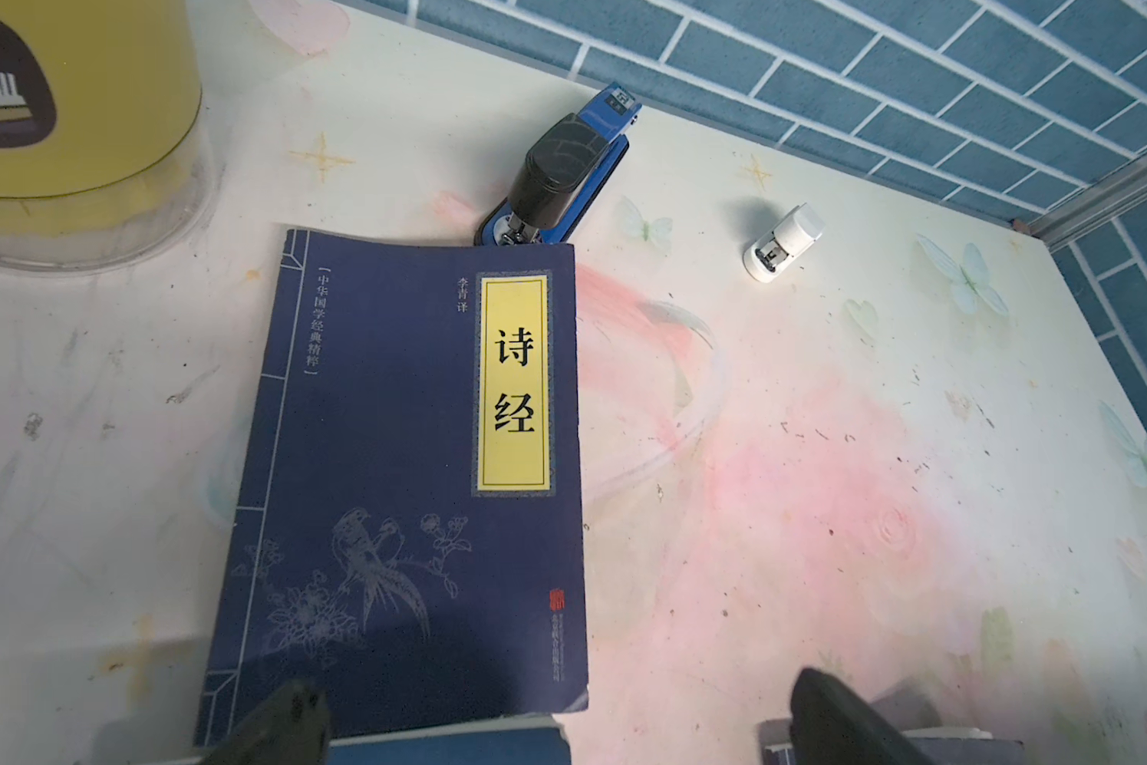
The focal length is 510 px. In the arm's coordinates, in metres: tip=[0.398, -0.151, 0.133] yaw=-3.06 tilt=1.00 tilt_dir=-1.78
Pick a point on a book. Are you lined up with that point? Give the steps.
Book: pixel (402, 588)
Spot straight below the gripper: (435, 677)
Offset right in the picture ~ -0.015 m
Offset up in the picture ~ 0.027 m
Picture right, in the arm's axes = (cos(yaw), sin(yaw)) = (cos(-3.06), sin(-3.06)) = (-0.997, -0.082)
Picture up, in the arm's axes = (-sin(yaw), cos(yaw)) = (0.082, -0.997)
Move = offset right * picture right + offset up * picture up = -0.015 * (-0.997, -0.082) + 0.027 * (0.082, -0.997) = (0.017, -0.026) m
Goal = tip + move = (0.398, -0.151) + (0.017, -0.026) = (0.415, -0.177) m
Distance to move = sqrt(0.017**2 + (-0.026)**2) = 0.031 m
Lined up (within 0.02 m)? 0.031 >= 0.02, so no
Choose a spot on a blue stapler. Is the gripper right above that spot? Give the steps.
Blue stapler: pixel (571, 159)
Spot straight below the gripper: (435, 677)
Offset right in the picture ~ 0.031 m
Offset up in the picture ~ 0.201 m
Picture right, in the arm's axes = (cos(yaw), sin(yaw)) = (cos(-3.06), sin(-3.06)) = (-0.997, -0.082)
Picture up, in the arm's axes = (-sin(yaw), cos(yaw)) = (0.082, -0.997)
Move = offset right * picture right + offset up * picture up = 0.031 * (-0.997, -0.082) + 0.201 * (0.082, -0.997) = (-0.014, -0.203) m
Goal = tip + move = (0.398, -0.151) + (-0.014, -0.203) = (0.384, -0.354) m
Distance to move = sqrt((-0.014)**2 + (-0.203)**2) = 0.203 m
Lined up (within 0.02 m)? 0.203 >= 0.02, so no
